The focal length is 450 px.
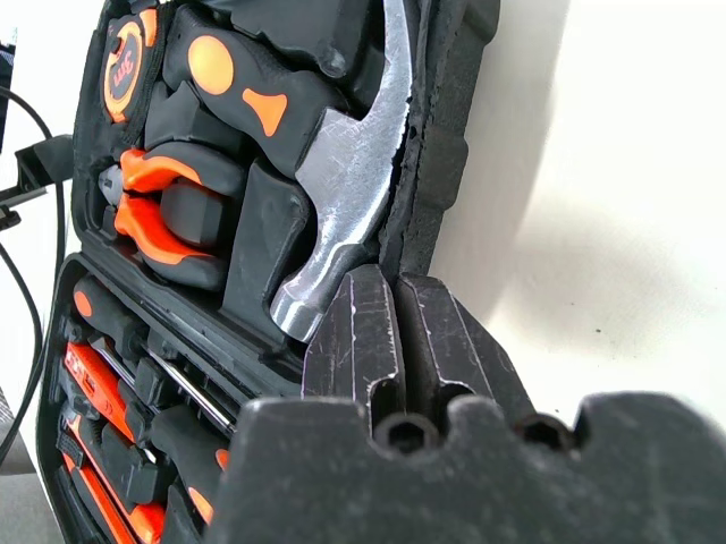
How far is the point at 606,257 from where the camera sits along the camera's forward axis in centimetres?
10.6

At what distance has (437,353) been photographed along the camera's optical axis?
67 millimetres

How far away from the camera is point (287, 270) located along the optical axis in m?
0.140

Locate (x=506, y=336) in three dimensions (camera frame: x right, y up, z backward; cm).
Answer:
(4.0, -1.9, -12.0)

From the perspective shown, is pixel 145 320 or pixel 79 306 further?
pixel 79 306

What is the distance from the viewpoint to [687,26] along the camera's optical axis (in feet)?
0.323

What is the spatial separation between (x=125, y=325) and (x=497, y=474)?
0.610ft

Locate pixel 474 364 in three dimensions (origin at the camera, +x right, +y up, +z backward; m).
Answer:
(0.017, -0.014, -0.065)

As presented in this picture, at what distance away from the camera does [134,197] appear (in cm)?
18.9

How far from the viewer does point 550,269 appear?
11.4 cm

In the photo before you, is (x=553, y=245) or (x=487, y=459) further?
(x=553, y=245)

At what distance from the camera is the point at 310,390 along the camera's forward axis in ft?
0.211

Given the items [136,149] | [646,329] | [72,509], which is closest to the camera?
[646,329]

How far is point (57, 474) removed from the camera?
0.256 metres

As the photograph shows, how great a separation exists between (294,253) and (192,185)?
0.059 metres

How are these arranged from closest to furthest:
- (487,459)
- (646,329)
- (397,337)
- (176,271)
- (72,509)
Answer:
1. (487,459)
2. (397,337)
3. (646,329)
4. (176,271)
5. (72,509)

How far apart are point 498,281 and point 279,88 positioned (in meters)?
0.084

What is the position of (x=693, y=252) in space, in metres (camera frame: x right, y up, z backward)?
(0.072, 0.003, -0.096)

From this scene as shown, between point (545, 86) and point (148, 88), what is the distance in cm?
16.9

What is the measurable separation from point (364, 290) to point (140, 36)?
7.42 inches

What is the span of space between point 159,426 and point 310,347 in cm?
12.3

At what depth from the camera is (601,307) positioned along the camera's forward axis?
106mm

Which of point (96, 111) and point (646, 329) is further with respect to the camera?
point (96, 111)
